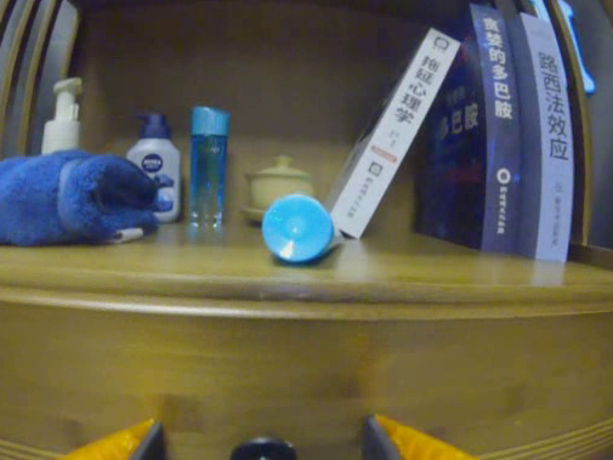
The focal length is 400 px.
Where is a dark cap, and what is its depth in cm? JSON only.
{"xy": [153, 128], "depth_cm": 38.7}
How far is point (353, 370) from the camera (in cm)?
14.3
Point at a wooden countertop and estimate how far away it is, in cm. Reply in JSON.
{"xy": [455, 279], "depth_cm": 16.2}
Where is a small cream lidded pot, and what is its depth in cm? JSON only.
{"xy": [279, 182], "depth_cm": 37.2}
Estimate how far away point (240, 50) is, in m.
0.431
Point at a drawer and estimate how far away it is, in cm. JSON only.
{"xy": [249, 372], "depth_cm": 14.0}
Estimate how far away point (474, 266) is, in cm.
20.6
